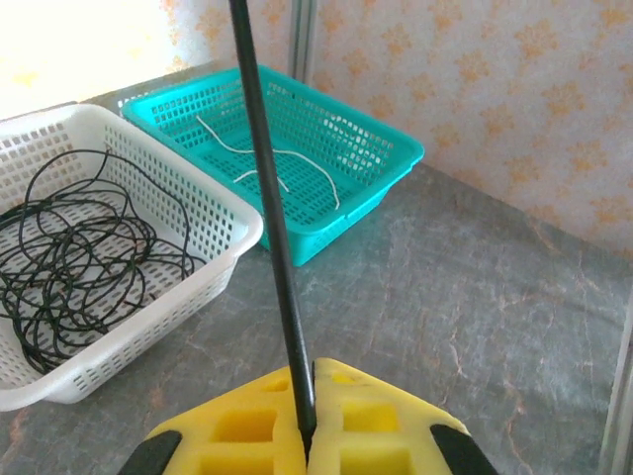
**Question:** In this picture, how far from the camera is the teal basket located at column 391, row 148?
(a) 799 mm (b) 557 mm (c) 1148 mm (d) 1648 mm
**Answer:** (b)

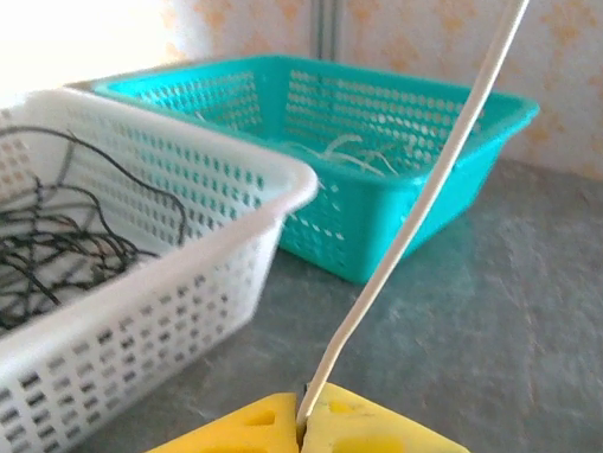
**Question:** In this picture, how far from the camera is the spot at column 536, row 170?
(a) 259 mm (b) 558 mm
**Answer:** (b)

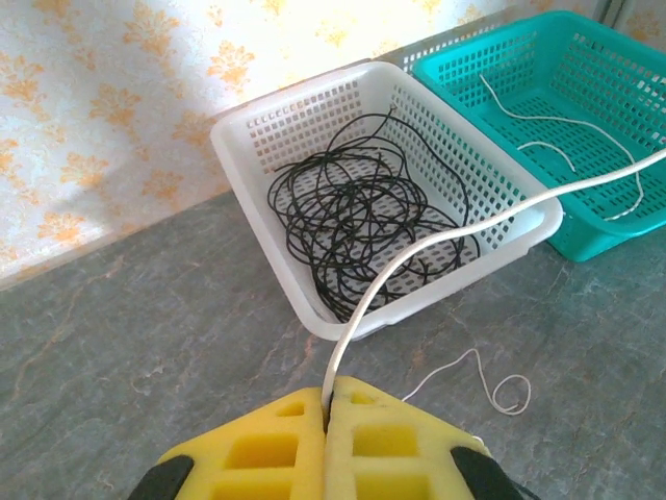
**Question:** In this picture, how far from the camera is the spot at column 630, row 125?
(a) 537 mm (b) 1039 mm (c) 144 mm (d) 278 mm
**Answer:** (a)

